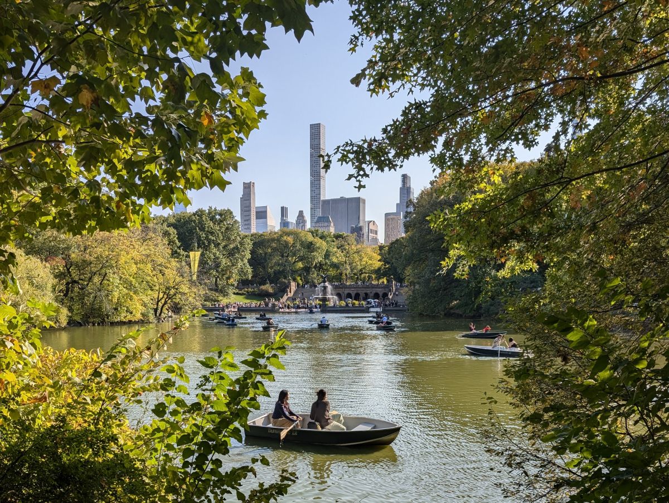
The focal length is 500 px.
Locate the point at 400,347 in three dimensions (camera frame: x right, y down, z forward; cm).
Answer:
(351, 513, 2667)

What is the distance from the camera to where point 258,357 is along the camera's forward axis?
10.7 feet

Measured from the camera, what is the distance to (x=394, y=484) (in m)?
8.97

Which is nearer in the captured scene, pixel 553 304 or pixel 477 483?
pixel 553 304

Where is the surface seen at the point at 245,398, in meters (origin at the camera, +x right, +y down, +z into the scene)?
(-0.57, 0.95, 3.24)

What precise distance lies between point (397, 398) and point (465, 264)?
8200 millimetres

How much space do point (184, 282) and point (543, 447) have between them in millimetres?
42065

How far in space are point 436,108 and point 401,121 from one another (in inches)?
20.5

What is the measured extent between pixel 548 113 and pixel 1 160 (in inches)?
227

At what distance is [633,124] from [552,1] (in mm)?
2048

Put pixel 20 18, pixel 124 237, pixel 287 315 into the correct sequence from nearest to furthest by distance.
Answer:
pixel 20 18 < pixel 124 237 < pixel 287 315

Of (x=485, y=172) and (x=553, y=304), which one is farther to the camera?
(x=485, y=172)

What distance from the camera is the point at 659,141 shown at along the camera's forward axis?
529 cm

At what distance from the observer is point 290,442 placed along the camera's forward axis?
1121 cm

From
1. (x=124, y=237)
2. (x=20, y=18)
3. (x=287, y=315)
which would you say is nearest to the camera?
(x=20, y=18)

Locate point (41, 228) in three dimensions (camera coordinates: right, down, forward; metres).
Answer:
(-2.73, -0.21, 4.68)

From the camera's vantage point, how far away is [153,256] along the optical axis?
42719mm

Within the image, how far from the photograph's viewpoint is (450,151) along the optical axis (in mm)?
6449

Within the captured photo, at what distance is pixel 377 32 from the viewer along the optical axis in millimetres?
5852

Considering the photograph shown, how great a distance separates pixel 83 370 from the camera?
17.5 ft

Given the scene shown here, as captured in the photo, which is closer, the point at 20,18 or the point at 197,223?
the point at 20,18

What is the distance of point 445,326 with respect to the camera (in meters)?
37.6

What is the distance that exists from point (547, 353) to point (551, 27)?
3.20 metres
